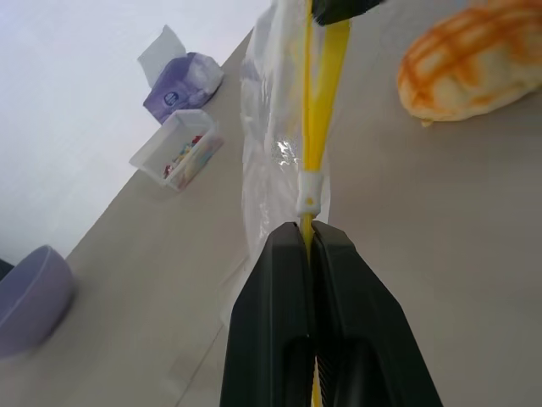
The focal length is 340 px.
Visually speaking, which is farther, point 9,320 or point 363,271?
point 9,320

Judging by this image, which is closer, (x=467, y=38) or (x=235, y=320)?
(x=235, y=320)

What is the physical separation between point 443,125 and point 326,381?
202 millimetres

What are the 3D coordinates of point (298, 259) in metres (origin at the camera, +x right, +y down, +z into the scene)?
(0.006, 0.012, 0.074)

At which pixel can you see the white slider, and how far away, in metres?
[311, 189], 0.091 metres

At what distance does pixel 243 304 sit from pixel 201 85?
0.587 meters

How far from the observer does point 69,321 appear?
1.290ft

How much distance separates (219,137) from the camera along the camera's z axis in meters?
0.445

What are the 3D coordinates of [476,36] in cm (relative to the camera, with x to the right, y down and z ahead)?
(12.3, -10.2, 19.9)

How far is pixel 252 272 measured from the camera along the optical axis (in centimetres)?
7.5

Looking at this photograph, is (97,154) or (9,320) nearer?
(9,320)

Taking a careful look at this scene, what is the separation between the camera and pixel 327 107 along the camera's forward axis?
90 millimetres

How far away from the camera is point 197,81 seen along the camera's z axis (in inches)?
23.28

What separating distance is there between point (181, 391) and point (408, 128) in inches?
9.60

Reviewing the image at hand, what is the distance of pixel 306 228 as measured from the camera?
0.089 metres

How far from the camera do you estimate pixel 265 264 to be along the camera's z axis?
74 millimetres

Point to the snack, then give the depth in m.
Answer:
(475, 68), 0.197 m

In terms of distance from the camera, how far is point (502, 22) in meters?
0.193

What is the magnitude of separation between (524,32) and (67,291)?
0.503m
